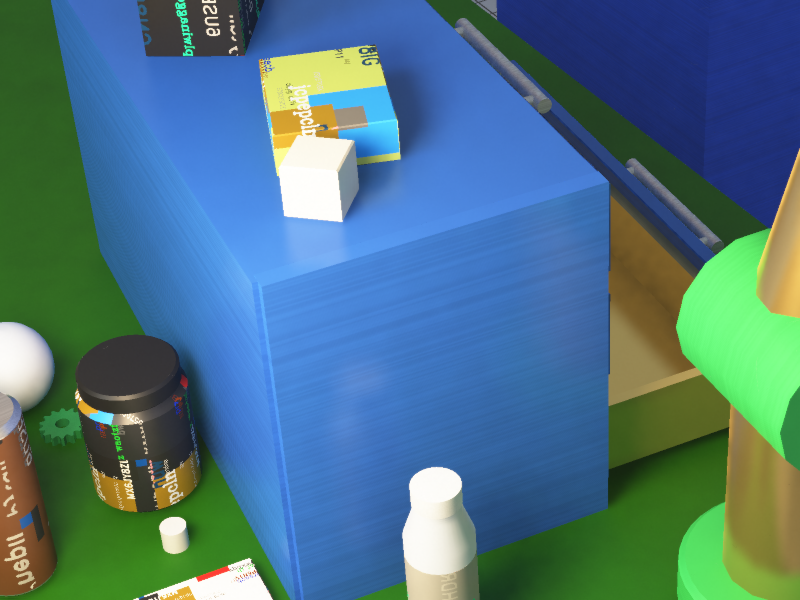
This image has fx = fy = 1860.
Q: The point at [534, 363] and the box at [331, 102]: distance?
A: ~19.9 cm.
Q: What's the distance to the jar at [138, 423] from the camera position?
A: ~119.5 cm.
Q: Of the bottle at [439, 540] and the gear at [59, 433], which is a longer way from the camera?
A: The gear.
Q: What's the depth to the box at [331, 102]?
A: ~110.7 cm.
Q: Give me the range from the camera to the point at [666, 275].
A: ~134.6 cm.
